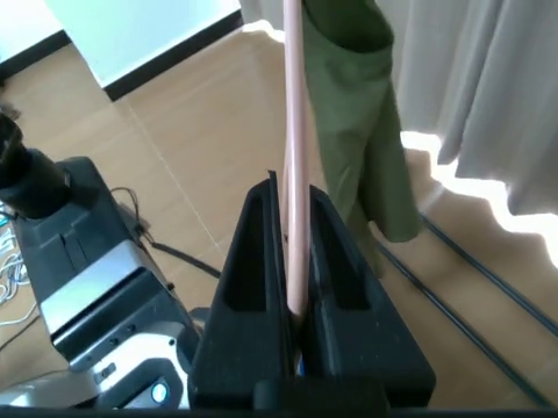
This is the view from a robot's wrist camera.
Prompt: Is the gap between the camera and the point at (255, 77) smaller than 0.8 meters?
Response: nope

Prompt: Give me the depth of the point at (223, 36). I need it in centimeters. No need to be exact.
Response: 178 centimeters

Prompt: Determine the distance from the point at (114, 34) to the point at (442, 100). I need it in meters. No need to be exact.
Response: 1.37 meters

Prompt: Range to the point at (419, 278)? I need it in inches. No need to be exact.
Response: 41 inches

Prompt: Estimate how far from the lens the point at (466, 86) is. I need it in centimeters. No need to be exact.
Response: 94 centimeters

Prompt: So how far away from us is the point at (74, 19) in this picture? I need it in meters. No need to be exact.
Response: 1.48 meters

